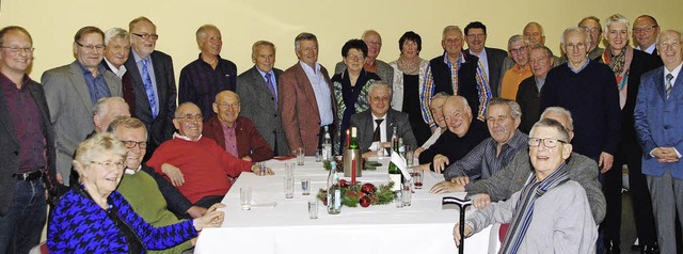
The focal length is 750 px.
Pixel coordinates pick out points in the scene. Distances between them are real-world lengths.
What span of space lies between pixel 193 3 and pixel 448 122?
3393 mm

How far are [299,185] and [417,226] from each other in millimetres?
1175

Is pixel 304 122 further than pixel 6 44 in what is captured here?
Yes

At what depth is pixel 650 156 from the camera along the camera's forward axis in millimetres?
4719

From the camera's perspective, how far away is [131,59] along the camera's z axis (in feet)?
18.2

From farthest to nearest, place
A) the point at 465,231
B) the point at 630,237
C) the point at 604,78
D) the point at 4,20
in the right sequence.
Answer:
1. the point at 4,20
2. the point at 630,237
3. the point at 604,78
4. the point at 465,231

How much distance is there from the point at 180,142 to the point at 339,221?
1.91m

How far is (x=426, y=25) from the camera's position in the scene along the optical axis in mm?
7660

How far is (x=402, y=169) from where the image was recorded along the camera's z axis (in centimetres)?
375

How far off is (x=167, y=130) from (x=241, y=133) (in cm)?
70

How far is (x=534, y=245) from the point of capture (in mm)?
2855

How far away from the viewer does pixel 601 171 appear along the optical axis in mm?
4891

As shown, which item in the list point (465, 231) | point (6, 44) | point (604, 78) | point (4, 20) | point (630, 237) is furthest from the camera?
point (4, 20)

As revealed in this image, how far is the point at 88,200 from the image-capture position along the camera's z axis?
2846mm

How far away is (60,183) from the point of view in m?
4.57

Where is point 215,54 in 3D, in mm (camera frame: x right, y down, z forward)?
(-1048, -597, 6184)

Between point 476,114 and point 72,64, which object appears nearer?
point 72,64

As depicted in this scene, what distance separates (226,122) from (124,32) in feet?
3.16

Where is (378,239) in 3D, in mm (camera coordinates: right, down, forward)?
(154, 470, 3111)

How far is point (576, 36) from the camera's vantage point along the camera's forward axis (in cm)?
489

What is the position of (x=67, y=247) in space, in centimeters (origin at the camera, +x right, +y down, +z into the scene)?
(-103, 45, 281)

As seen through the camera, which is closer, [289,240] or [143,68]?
[289,240]

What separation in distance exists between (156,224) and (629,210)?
4738 millimetres
